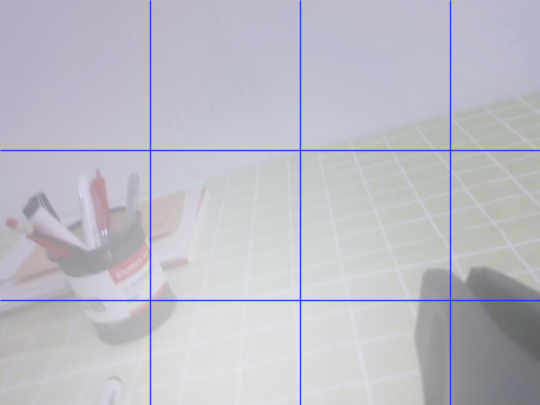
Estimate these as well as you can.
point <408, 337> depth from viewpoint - 36.9 cm
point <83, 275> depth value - 44.6 cm
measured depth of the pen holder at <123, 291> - 45.3 cm
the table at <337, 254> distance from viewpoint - 48.9 cm
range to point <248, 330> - 43.1 cm
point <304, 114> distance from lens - 73.6 cm
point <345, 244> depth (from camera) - 50.0 cm
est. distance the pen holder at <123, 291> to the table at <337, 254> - 20.1 cm
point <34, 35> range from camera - 70.5 cm
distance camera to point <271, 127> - 74.8 cm
